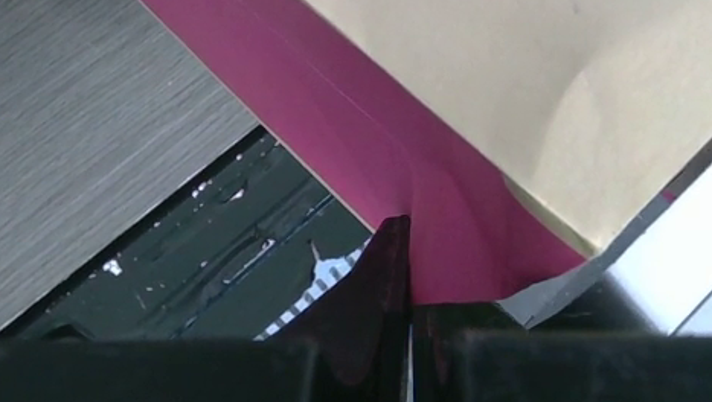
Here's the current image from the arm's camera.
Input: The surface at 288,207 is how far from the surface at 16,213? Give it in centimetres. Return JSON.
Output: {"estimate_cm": 13.5}
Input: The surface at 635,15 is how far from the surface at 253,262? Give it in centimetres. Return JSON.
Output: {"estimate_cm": 31.8}
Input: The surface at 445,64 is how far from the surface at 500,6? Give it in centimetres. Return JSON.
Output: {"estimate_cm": 1.1}
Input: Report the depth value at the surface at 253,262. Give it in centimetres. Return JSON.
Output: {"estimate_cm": 38.3}
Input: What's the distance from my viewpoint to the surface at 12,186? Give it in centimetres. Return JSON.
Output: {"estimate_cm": 30.2}
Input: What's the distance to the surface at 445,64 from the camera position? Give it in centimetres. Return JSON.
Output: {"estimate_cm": 9.0}
